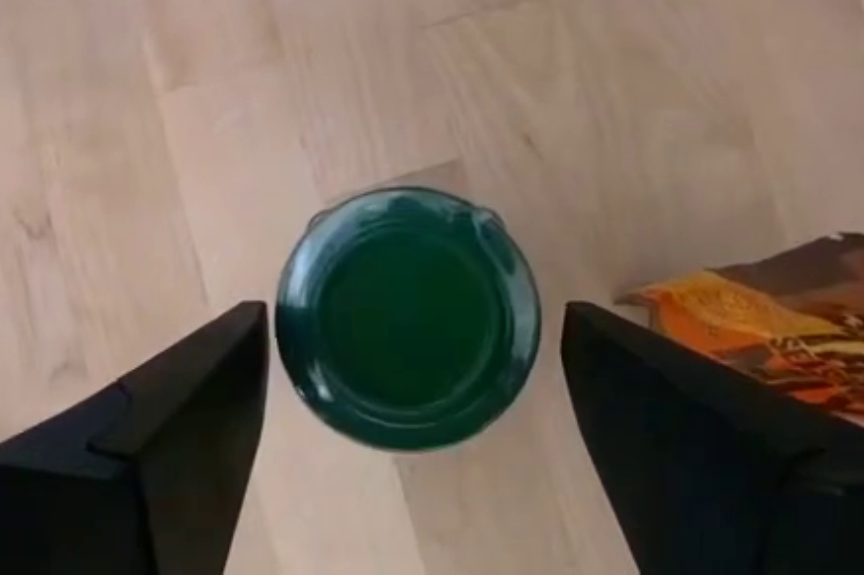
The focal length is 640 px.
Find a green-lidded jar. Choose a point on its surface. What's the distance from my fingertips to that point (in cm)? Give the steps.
Where the fingertips would meet: pixel (420, 337), depth ≈ 11.0 cm
Green-lidded jar: pixel (406, 291), depth ≈ 10.1 cm
Ahead = object depth - fingertip depth = 10.1 - 11.0 = -0.9 cm
Right of the fingertips ≈ -0.3 cm
Down from the fingertips ≈ -0.9 cm
Distance = √(ahead² + right² + down²) = √((-0.9)² + (-0.3)² + (-0.9)²) = 1.3 cm
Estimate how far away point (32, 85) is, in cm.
22.1
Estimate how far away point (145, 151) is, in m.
0.217
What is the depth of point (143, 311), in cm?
21.3
